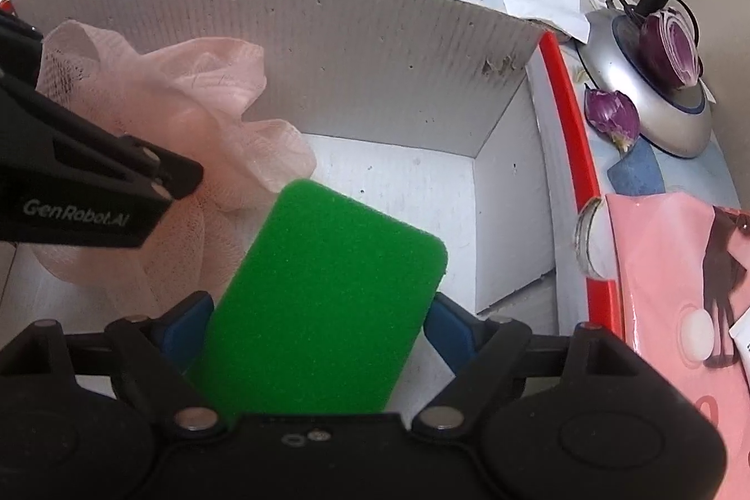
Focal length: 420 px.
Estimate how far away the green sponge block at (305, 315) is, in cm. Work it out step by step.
True span ≈ 6.3 cm
Endpoints: (230, 282), (405, 361)
Apparent span = √((405 − 230)² + (361 − 282)²) = 192 px
Depth = focal length × true span / apparent span = 420 × 6.3 / 192 = 13.8 cm
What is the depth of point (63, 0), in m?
0.156
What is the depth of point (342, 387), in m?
0.122
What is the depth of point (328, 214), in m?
0.145
